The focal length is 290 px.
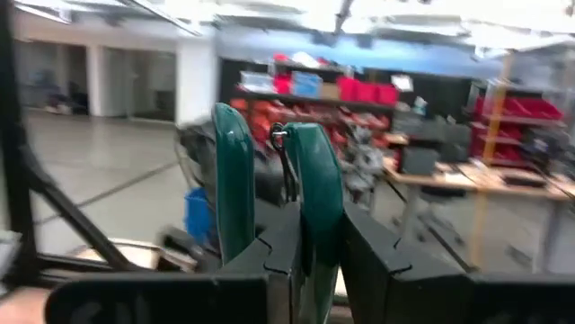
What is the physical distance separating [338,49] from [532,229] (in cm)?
356.7

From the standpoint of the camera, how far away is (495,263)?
2.492 m

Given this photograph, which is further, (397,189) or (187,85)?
(187,85)

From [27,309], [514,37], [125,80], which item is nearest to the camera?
[27,309]

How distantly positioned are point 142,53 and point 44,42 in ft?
4.882

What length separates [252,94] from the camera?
8.085ft

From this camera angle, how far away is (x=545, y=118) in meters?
3.775

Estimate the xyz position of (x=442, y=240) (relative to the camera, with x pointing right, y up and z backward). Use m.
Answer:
(1.481, -0.751, -2.770)

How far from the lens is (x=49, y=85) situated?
481.4 centimetres

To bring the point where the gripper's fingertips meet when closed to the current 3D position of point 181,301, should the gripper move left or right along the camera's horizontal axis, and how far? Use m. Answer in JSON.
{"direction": "left", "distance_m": 0.023}

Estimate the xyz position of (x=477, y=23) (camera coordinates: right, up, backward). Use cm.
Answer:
(280.5, 206.9, -424.9)

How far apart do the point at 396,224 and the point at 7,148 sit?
3.062 meters

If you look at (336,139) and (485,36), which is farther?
(485,36)

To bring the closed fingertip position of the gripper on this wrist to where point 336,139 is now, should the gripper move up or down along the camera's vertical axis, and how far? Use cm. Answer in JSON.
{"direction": "up", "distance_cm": 18.4}

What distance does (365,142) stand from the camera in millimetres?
2031

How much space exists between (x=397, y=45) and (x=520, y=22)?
160.3cm

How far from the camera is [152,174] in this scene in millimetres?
3786

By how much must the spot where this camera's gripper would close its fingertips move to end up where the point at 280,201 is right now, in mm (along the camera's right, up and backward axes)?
(-21, -30, -261)

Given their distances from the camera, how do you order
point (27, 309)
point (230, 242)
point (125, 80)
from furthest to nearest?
1. point (125, 80)
2. point (27, 309)
3. point (230, 242)

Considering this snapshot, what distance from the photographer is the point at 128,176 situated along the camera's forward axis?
3539mm

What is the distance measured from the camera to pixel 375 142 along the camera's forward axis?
2048 mm

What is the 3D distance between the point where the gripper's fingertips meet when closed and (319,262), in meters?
0.023

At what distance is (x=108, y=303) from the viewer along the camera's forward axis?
0.034 metres

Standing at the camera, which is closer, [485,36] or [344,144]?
[344,144]

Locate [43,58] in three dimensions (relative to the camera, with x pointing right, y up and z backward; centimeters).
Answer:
(-407.5, 173.6, -472.7)

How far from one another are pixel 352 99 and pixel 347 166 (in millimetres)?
465

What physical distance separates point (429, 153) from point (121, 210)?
2670mm
